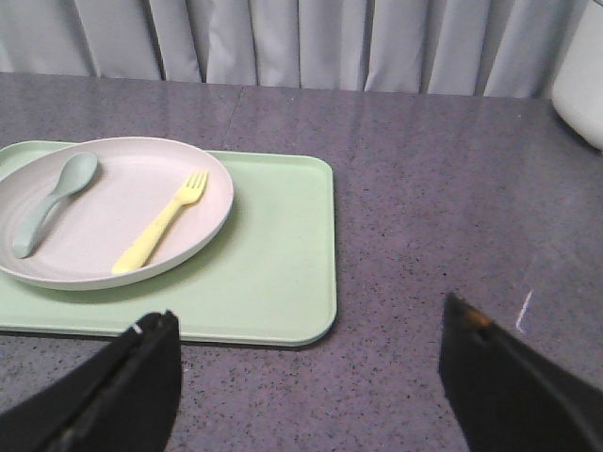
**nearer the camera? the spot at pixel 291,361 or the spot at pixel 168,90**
The spot at pixel 291,361

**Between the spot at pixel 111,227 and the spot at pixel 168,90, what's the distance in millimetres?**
328mm

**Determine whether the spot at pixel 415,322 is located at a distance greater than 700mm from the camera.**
No

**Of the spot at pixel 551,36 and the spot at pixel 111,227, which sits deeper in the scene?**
The spot at pixel 551,36

